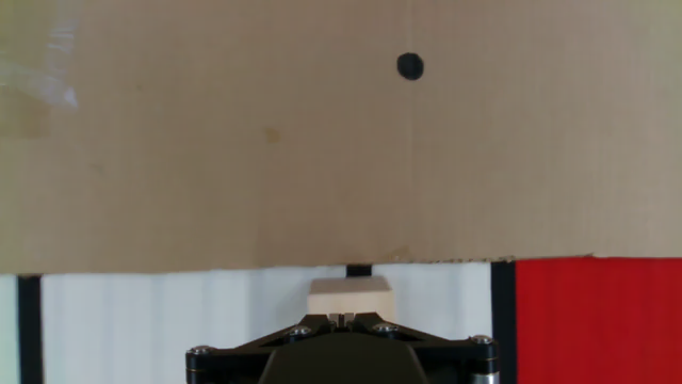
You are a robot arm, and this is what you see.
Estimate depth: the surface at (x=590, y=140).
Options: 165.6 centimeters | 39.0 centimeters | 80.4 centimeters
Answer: 39.0 centimeters
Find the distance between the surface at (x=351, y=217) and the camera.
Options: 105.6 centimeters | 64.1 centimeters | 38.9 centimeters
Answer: 38.9 centimeters
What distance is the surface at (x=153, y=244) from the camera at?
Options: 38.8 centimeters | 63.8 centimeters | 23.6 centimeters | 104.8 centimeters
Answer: 38.8 centimeters
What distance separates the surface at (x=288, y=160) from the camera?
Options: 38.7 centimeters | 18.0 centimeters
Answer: 38.7 centimeters
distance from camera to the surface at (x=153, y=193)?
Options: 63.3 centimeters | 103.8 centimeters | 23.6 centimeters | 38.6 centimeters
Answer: 38.6 centimeters
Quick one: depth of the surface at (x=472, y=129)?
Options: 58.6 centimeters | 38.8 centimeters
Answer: 38.8 centimeters
